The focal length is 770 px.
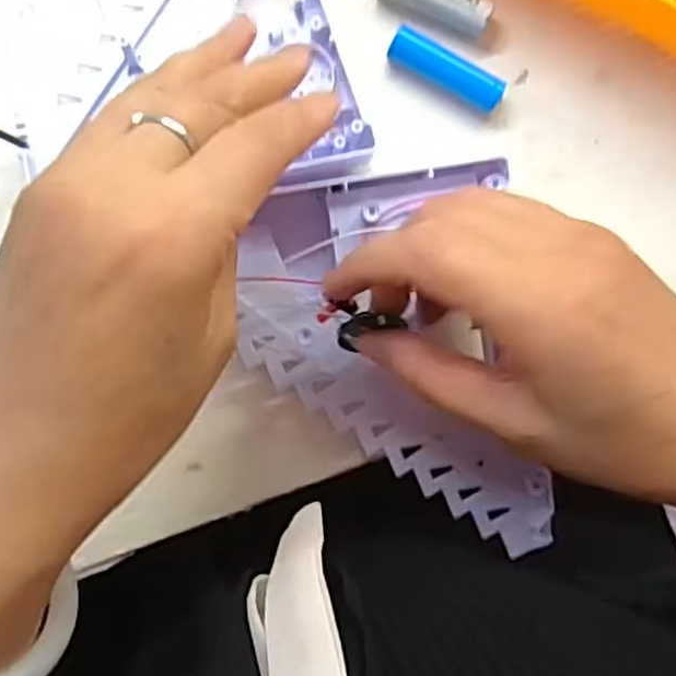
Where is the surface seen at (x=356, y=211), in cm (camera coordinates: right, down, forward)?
(0.6, -4.9, 29.6)

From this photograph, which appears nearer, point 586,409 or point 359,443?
point 586,409

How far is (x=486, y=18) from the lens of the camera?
12.17 inches

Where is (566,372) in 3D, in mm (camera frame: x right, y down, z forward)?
(64, 9, 222)

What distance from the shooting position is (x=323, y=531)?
0.28 meters

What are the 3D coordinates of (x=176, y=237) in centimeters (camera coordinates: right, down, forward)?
(-3.8, -2.4, 17.9)

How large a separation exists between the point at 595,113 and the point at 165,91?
194mm

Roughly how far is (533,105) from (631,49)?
0.05 metres

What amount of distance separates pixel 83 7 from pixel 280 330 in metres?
0.16

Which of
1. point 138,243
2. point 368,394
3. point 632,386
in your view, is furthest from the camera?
point 368,394

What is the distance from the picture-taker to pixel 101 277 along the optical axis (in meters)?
0.18

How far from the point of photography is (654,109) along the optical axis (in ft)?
1.07

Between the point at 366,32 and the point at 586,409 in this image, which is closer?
the point at 586,409

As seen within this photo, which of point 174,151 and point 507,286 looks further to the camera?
point 507,286

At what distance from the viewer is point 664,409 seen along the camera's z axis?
0.22m

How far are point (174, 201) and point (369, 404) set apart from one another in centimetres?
15.2

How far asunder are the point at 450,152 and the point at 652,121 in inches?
3.35

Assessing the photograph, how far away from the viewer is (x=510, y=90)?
1.064 feet

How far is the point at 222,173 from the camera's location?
0.19m

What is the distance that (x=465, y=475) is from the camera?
320 mm

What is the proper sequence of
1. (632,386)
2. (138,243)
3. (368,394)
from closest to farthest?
(138,243)
(632,386)
(368,394)

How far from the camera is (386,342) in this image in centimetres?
27.0

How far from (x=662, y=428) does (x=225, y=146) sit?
0.474 ft
